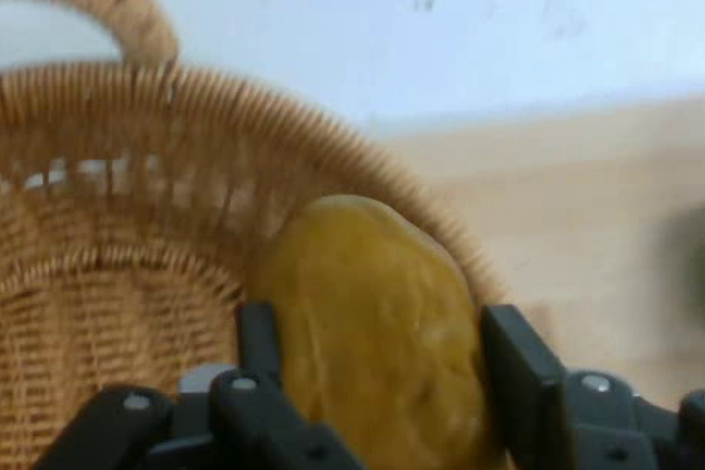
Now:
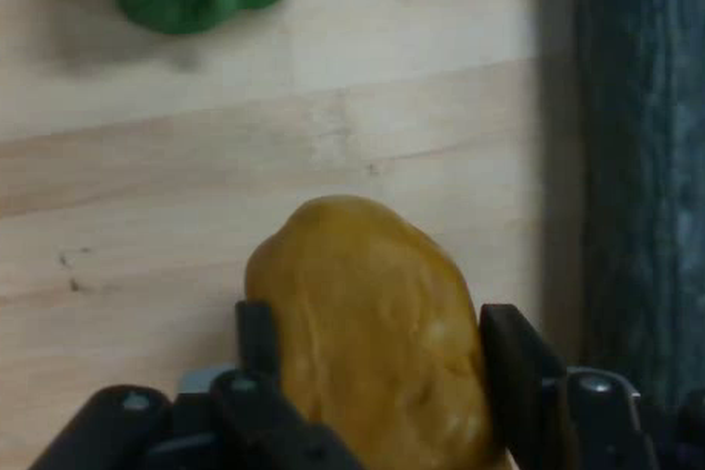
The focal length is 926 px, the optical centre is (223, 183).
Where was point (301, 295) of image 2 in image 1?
moved
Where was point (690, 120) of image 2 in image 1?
out of view
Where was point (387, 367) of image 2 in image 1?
moved
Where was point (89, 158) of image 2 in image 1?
out of view
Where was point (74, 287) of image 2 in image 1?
out of view
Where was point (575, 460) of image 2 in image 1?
on the gripper
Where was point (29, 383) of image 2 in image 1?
out of view
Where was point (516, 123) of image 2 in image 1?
out of view
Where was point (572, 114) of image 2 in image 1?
out of view
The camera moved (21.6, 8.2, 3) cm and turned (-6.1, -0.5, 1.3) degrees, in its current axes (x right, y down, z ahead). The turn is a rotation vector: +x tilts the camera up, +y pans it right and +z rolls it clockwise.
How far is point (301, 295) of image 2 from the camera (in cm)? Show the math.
Match in image 1: it moved, so can't triangulate
Estimated depth ~ 17.8 cm
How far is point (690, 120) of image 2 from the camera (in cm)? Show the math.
Match in image 1: out of view, so can't triangulate
Estimated depth ~ 23.6 cm
